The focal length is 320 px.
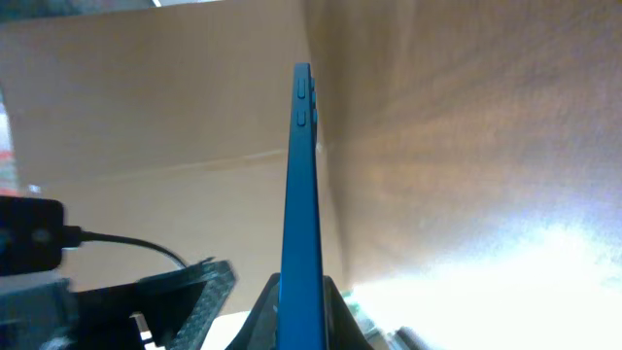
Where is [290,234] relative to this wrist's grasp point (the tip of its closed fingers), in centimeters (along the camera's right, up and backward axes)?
(-0.4, 2.0, 1.9)

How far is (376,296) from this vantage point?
2.050 ft

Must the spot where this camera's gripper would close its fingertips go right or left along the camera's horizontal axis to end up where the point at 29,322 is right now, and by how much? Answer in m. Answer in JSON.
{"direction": "left", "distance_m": 0.091}

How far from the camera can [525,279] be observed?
238mm

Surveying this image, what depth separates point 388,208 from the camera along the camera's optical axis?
49.1cm

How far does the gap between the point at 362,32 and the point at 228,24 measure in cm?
46.7

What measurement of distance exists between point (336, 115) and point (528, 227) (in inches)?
20.18

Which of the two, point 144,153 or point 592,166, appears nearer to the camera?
point 592,166

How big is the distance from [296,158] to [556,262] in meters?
0.216

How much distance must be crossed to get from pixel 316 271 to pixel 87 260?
0.963 meters

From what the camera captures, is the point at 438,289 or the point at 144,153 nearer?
the point at 438,289

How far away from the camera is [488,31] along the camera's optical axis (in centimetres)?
23.6

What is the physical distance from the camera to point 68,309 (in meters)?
0.105

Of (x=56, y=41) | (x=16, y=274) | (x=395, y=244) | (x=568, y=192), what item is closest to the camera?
(x=16, y=274)

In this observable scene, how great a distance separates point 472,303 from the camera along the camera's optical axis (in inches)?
12.25

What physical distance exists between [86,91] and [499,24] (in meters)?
0.901

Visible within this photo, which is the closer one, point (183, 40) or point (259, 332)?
point (259, 332)

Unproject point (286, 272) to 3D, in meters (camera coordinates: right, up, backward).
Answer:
(-0.005, -0.021, -0.069)

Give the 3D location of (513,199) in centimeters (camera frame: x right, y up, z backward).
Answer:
(15.6, -1.9, -23.7)

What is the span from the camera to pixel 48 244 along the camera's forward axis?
18.7 centimetres

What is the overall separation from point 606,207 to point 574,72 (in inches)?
3.06

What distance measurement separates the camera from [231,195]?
0.837 m

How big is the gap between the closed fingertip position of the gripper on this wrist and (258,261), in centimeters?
79.3

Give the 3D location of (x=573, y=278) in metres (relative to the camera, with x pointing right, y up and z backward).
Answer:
(0.169, -0.066, -0.199)

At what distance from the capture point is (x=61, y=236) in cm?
19.5

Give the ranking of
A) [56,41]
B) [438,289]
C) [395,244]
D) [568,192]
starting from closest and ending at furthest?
1. [568,192]
2. [438,289]
3. [395,244]
4. [56,41]

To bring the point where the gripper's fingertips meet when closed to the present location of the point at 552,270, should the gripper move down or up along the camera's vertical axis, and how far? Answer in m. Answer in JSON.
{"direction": "down", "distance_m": 0.031}
